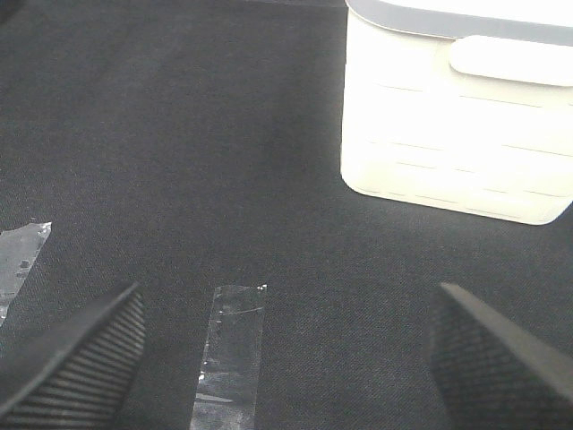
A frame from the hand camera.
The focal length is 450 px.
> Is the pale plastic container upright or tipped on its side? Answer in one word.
Upright
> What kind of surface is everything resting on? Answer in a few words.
A dark, fabric-like surface
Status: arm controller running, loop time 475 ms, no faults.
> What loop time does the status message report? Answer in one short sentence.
The reported loop time is 475 ms.
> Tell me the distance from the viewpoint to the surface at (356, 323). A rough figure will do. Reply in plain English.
The depth is 367 millimeters.
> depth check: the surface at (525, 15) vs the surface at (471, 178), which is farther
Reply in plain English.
The surface at (471, 178) is more distant.
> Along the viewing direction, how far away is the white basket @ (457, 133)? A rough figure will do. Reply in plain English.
It's about 361 millimeters away.
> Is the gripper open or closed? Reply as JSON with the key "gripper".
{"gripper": "open"}
